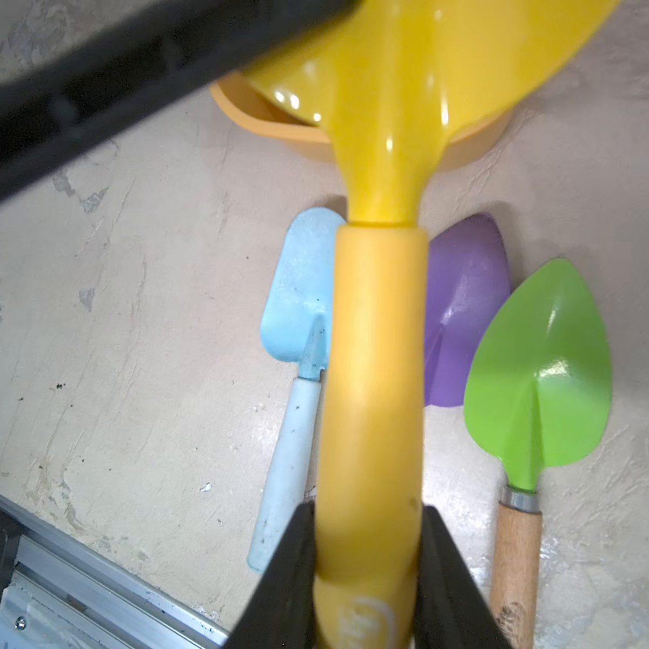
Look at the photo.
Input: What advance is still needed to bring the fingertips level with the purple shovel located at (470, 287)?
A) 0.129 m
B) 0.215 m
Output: A
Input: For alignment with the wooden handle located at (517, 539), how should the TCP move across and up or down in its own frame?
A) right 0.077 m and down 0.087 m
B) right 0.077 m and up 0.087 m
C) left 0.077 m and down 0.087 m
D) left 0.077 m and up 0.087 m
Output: A
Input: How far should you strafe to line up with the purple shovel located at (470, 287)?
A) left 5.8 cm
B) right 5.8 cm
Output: B
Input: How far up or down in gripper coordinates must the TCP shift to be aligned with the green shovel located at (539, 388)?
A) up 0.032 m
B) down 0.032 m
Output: B
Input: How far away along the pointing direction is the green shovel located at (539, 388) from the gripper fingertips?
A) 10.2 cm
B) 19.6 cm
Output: A
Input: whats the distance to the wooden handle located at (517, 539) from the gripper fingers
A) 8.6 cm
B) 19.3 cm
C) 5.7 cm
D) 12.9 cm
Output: D
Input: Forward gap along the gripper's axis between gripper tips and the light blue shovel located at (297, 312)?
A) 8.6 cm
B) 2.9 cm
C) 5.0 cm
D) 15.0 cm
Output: D
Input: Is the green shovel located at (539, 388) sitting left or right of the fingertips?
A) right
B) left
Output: A
